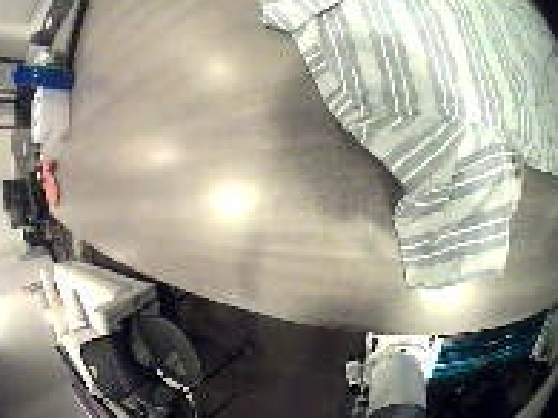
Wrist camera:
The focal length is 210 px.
I want to know how far point (184, 78) is from the camera.
=> 0.283 m
Is point (236, 110) more distant from the camera than 0.4 m? Reply YES or NO.
=> NO
Is point (379, 210) more in the foreground than point (115, 373)? Reply YES or NO.
=> YES
Which one's further back, point (319, 373) or point (27, 290)?
=> point (27, 290)
Give me the depth of point (213, 316).
=> 1.403 m
